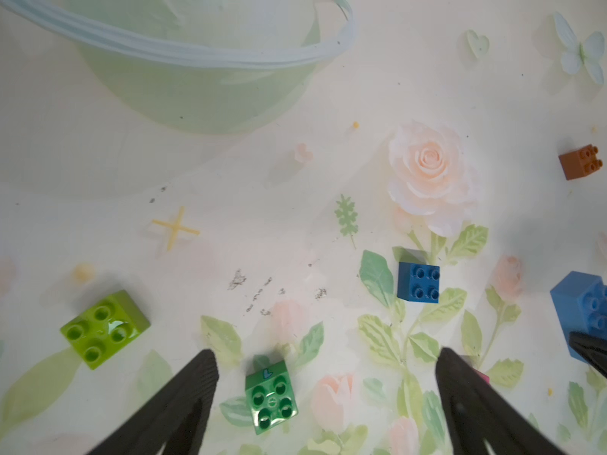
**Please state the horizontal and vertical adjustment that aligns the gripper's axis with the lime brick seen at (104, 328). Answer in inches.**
left by 5.7 inches, down by 1.8 inches

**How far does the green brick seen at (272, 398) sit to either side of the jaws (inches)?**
left by 1.6 inches

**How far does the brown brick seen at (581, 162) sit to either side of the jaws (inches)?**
right by 12.2 inches

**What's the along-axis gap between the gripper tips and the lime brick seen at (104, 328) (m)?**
approx. 0.055 metres

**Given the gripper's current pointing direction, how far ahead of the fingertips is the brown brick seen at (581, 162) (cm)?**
approx. 24.7 centimetres

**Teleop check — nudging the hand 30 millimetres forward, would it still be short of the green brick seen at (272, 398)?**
yes

